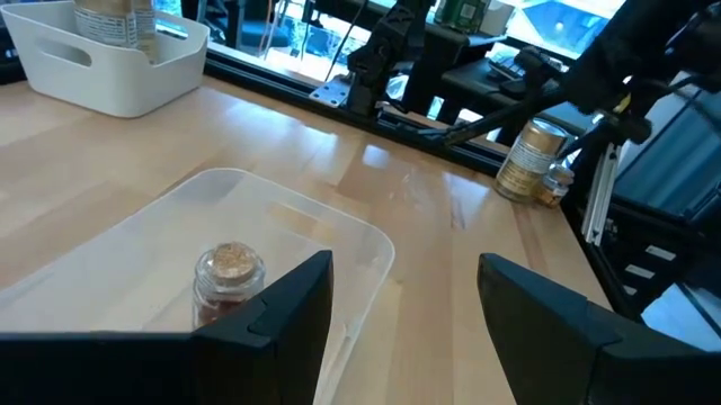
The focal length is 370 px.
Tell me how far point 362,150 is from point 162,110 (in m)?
0.262

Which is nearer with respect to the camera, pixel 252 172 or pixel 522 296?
pixel 522 296

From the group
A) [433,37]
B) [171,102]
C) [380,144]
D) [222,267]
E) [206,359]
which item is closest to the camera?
[206,359]

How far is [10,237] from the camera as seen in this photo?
0.252m

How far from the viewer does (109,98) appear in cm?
39.5

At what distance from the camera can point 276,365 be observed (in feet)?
0.199

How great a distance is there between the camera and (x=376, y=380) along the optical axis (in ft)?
0.803

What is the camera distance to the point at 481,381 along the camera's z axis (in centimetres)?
26.7

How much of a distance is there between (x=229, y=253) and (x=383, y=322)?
136 millimetres

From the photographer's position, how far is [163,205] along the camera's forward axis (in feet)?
1.052

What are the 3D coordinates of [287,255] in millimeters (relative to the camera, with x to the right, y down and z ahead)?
(-66, 43, 316)

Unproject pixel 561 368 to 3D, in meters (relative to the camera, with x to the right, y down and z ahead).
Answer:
(0.037, 0.030, 0.067)

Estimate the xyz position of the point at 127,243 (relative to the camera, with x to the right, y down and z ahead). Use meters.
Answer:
(-0.181, 0.028, 0.277)

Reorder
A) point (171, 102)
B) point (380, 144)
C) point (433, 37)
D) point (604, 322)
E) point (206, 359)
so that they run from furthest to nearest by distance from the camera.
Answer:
point (433, 37) → point (380, 144) → point (171, 102) → point (604, 322) → point (206, 359)

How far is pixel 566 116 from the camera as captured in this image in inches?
29.81

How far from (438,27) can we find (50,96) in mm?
734

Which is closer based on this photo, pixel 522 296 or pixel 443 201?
pixel 522 296

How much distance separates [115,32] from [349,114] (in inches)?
12.46

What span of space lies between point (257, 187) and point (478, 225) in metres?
0.264

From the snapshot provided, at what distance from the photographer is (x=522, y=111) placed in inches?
20.35

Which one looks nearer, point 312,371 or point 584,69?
point 312,371

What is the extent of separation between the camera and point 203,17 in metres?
2.645

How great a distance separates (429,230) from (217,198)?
0.225m
